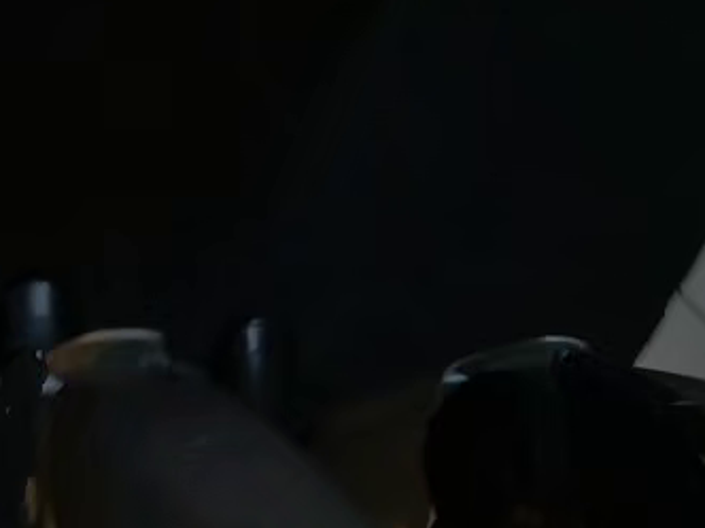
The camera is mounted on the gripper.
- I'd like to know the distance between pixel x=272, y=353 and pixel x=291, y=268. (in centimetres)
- About 7.2 cm
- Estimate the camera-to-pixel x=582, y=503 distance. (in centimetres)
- About 10.8 cm
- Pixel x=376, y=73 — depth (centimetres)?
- About 73.5 cm
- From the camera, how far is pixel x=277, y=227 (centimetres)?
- About 70.2 cm
